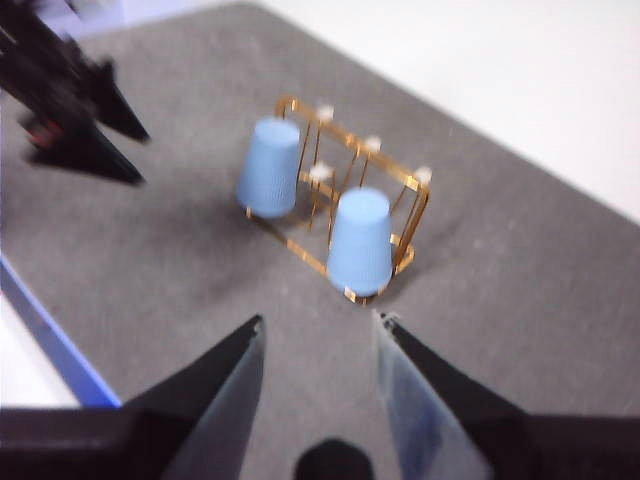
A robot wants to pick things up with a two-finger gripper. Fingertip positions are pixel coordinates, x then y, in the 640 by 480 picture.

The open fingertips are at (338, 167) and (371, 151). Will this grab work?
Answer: Yes

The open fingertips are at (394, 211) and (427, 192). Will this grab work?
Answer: No

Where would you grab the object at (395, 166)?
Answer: [[272, 103], [311, 138]]

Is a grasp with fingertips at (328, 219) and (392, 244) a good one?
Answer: Yes

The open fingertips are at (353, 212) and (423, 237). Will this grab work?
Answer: No

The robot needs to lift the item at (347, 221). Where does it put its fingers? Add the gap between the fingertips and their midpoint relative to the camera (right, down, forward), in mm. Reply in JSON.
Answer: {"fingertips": [[332, 210], [395, 239]], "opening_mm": 79, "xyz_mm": [40, -16, 512]}

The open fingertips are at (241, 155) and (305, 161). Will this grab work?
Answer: Yes

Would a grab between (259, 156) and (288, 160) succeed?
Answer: No

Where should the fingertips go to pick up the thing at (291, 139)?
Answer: [[243, 148], [303, 162]]

